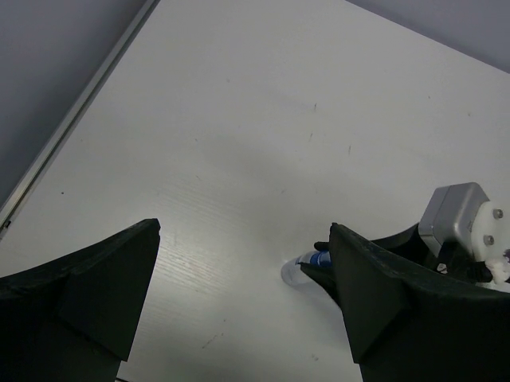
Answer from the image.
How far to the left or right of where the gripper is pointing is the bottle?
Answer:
Right 5.0 cm
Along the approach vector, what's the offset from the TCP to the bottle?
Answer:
7.8 cm
